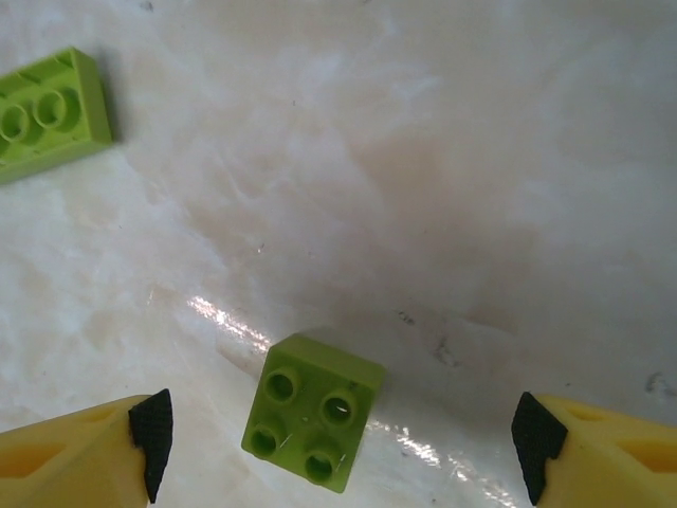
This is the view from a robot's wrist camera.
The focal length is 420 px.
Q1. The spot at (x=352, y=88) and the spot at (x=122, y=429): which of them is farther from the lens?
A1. the spot at (x=352, y=88)

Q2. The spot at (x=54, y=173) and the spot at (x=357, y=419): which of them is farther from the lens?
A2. the spot at (x=54, y=173)

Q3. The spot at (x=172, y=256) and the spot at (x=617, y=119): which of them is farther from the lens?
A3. the spot at (x=172, y=256)

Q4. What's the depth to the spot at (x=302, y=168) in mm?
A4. 131 millimeters

